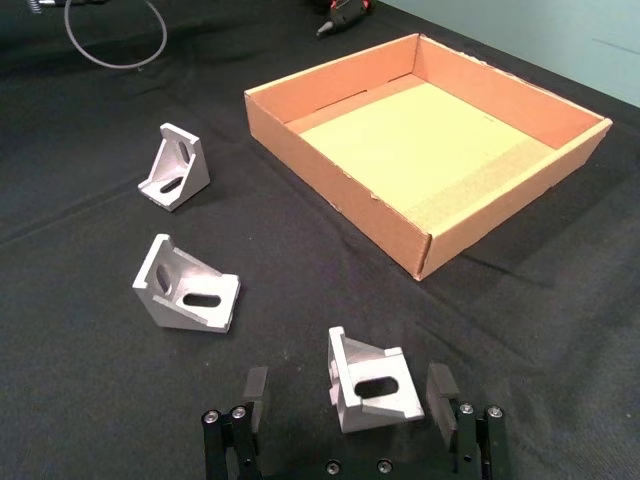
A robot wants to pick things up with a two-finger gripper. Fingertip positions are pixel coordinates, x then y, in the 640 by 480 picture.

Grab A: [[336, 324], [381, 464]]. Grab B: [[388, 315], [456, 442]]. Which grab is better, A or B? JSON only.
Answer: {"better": "A", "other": "slips"}

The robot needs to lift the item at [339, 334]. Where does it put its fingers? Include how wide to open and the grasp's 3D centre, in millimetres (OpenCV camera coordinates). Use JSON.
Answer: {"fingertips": [[347, 320], [368, 472]], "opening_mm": 73, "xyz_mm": [18, 71, 189]}

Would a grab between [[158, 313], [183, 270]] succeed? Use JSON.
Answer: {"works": false, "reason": "too_narrow"}

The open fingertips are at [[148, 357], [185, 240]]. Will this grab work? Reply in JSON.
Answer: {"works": true}

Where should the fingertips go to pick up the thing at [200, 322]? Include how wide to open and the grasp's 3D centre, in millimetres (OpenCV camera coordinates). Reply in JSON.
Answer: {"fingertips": [[158, 347], [200, 247]], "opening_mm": 67, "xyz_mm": [-77, 29, 220]}

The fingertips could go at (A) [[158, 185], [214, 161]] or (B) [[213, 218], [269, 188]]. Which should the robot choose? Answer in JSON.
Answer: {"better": "A", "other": "misses"}

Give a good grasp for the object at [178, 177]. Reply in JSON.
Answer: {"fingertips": [[141, 163], [225, 175]]}

